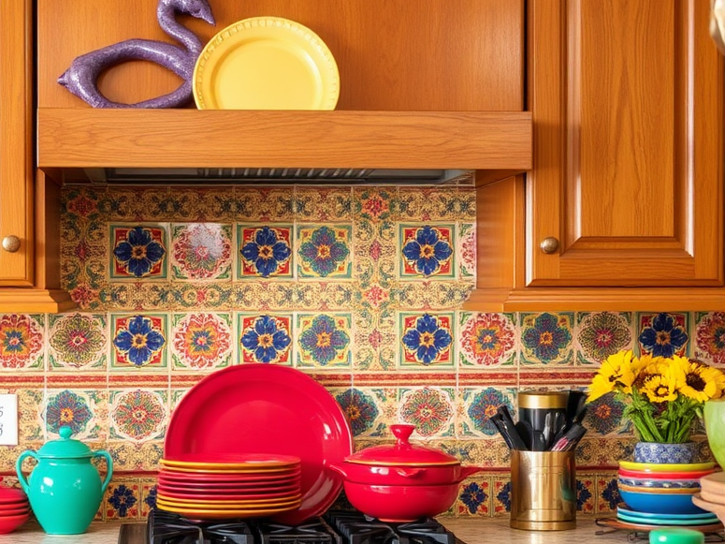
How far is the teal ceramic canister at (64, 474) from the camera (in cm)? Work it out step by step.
Opposite edges: (64, 426), (64, 535)
Real span ≈ 24.8 cm
Span in pixels = 535 − 426 = 109 px
Focal length ≈ 1340 px
Depth = focal length × real span / span in pixels = 1340 × 24.8 / 109 = 304.9 cm
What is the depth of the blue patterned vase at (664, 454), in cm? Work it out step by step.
Opposite edges: (633, 452), (696, 453)
Real span ≈ 14.5 cm
Span in pixels = √((696 − 633)² + (453 − 452)²) = 63 px
Depth = focal length × real span / span in pixels = 1340 × 14.5 / 63 = 308.4 cm
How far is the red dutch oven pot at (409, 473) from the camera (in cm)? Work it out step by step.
Opposite edges: (333, 465), (484, 469)
Real span ≈ 32.9 cm
Span in pixels = √((484 − 333)² + (469 − 465)²) = 151 px
Depth = focal length × real span / span in pixels = 1340 × 32.9 / 151 = 292.0 cm
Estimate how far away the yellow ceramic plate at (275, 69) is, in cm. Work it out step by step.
Opposite edges: (193, 72), (339, 74)
Real span ≈ 31.5 cm
Span in pixels = √((339 − 193)² + (74 − 72)²) = 146 px
Depth = focal length × real span / span in pixels = 1340 × 31.5 / 146 = 289.1 cm
